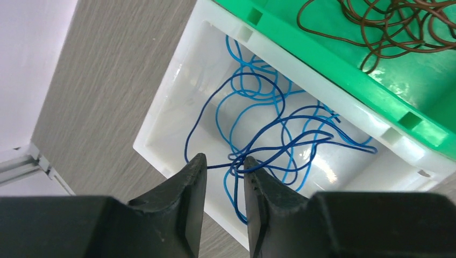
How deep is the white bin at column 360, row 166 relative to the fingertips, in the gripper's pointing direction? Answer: Estimated 0.017 meters.
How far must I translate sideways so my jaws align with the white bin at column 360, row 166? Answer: Estimate: 0.111 meters to the right.
